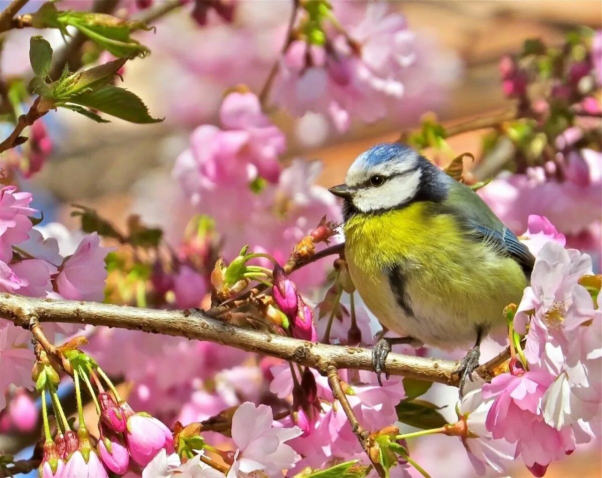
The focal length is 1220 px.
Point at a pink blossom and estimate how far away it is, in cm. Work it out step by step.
Location: (551, 303)
Edges: (538, 364), (561, 246)
Size in the image = sqrt((561 - 538)^2 + (364 - 246)^2) = 120 px
True size ≈ 3.5 cm
Distance from the camera = focal length * true size / size in the image = 1220 * 3.5 / 120 = 35.6 cm
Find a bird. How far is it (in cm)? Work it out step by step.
Location: (428, 255)
Edges: (364, 152), (478, 359)
Size in the image = sqrt((478 - 364)^2 + (359 - 152)^2) = 236 px
True size ≈ 9.0 cm
Distance from the camera = focal length * true size / size in the image = 1220 * 9.0 / 236 = 46.5 cm
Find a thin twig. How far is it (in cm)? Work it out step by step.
Location: (349, 412)
Edges: (327, 367), (380, 475)
Size in the image = sqrt((380 - 327)^2 + (475 - 367)^2) = 120 px
True size ≈ 3.4 cm
Distance from the camera = focal length * true size / size in the image = 1220 * 3.4 / 120 = 34.6 cm
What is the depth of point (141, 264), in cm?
50.7
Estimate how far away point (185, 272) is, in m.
0.497
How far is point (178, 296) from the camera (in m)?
0.492
